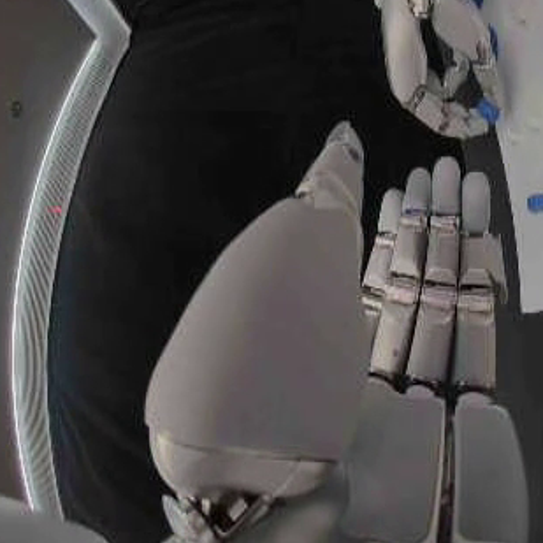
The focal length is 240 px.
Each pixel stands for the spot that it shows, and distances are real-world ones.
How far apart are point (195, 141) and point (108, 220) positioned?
471 millimetres

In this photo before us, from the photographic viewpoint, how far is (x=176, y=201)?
0.806 metres

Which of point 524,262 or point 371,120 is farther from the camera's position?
point 371,120

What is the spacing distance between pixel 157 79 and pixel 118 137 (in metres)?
0.302

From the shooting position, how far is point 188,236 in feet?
2.510

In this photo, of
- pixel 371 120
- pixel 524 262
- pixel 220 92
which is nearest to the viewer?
pixel 524 262

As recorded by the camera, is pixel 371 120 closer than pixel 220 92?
Yes

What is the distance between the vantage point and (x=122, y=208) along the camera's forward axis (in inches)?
34.90

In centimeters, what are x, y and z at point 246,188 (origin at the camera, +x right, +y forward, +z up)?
(-8.0, 72.8, 20.3)

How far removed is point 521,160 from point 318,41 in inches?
34.55

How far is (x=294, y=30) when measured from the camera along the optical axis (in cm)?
79.5

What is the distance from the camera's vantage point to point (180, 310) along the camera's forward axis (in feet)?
2.399

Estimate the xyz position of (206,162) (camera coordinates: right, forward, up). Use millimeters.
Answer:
(-237, 797, 298)

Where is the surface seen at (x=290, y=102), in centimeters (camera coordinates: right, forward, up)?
(5.2, 73.2, 45.9)

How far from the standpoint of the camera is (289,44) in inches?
30.98

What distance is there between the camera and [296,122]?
712mm

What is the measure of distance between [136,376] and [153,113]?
2.889ft

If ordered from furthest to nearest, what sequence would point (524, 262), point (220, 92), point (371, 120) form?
point (220, 92) > point (371, 120) > point (524, 262)

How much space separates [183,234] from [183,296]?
161 mm

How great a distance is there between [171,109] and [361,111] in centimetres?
79.7

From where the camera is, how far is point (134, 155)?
932mm

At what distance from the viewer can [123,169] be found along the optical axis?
3.068ft

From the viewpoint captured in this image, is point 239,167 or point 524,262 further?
point 239,167
